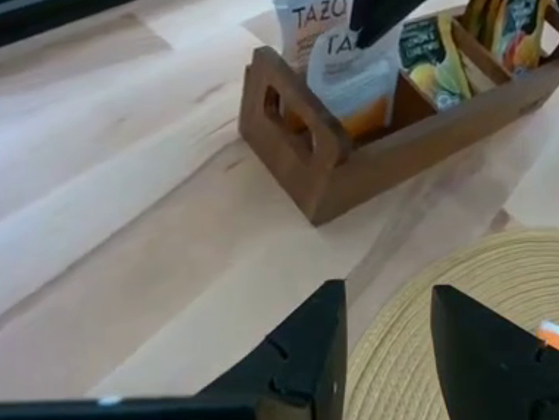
Between the surface at (477, 329) and the surface at (0, 75), which is nearer the lens?
The surface at (477, 329) sits closer.

I'd like the distance from the camera to the surface at (11, 109). (Unit: cm) A rough figure will do.
Somewhere near 27 centimetres.

I'd like the distance from the camera to the surface at (391, 288). (Unit: cm) A rough figure will do.
Maybe 25 centimetres.

distance the surface at (11, 109) and the surface at (477, 329)
(Unit: cm) A rough figure will do.
Straight line: 27 centimetres.

What's the distance from my viewpoint to the surface at (90, 90)? (Unit: cm) A rough figure will do.
Depth: 29 centimetres.

What's the camera depth reading for the surface at (492, 119)? (Unit: cm) A rough figure will do.
It's about 31 centimetres away.

